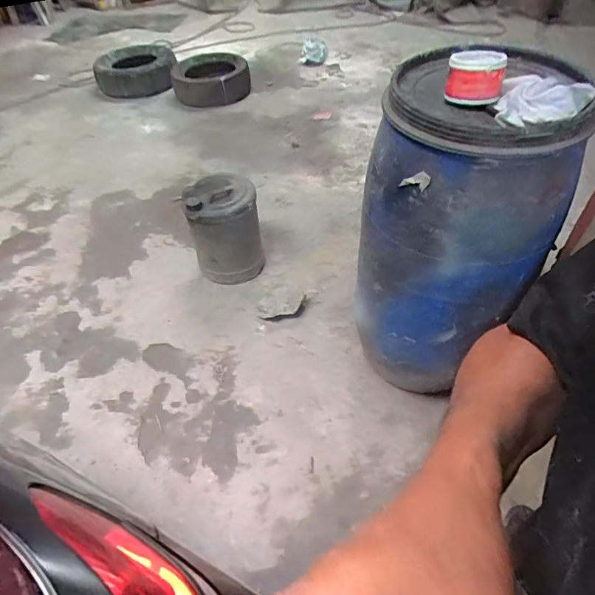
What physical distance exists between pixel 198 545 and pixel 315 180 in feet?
6.169

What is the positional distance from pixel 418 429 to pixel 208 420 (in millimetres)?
688

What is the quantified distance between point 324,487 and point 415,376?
426mm

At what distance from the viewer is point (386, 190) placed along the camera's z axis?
1.000m

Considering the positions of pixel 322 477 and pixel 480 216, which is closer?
pixel 480 216

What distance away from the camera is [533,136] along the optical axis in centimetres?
80.2

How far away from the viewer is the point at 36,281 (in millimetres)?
1841

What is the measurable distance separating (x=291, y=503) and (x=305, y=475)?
91mm

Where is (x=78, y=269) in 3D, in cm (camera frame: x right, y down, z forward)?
(-95.6, -12.1, 191.7)

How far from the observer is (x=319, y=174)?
251.5cm

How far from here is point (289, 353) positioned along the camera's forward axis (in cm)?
164.8

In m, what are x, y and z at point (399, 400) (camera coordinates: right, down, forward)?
(0.347, 0.349, 1.488)

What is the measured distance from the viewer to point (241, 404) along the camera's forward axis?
1.500 m

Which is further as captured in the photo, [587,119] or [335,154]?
[335,154]

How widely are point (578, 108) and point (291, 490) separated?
3.852ft

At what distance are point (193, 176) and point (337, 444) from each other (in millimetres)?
1787

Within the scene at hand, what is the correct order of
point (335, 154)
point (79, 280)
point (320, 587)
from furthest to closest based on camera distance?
1. point (335, 154)
2. point (79, 280)
3. point (320, 587)

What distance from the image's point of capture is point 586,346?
0.865 feet

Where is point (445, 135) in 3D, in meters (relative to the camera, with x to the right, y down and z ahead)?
(0.290, -0.317, 0.859)

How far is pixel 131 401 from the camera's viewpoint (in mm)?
1505

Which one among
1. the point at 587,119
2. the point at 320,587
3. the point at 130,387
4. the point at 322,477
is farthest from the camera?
the point at 130,387

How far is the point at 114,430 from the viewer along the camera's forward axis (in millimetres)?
1431

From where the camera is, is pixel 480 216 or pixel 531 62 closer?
pixel 480 216
